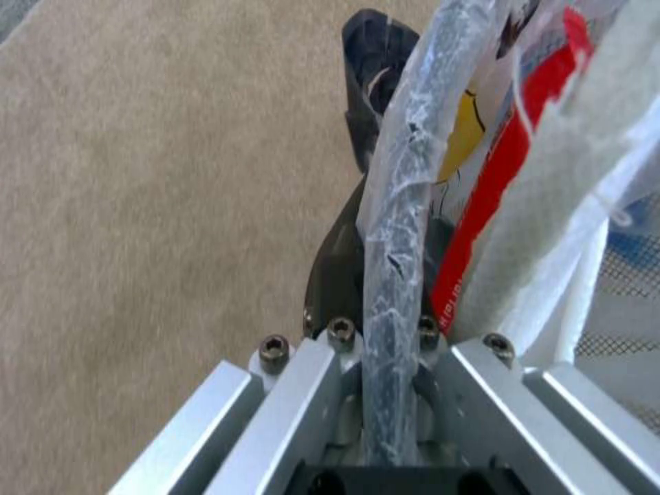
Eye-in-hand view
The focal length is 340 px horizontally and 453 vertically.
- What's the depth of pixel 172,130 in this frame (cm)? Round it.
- approximately 45 centimeters
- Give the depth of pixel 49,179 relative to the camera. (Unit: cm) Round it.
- approximately 40 centimeters
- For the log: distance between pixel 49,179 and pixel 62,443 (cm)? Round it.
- approximately 23 centimeters
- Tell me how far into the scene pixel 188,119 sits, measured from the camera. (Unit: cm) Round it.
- approximately 46 centimeters
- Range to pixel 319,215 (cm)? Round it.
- approximately 47 centimeters
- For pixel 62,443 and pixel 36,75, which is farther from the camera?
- pixel 36,75
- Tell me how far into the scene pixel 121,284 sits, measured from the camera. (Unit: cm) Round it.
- approximately 39 centimeters
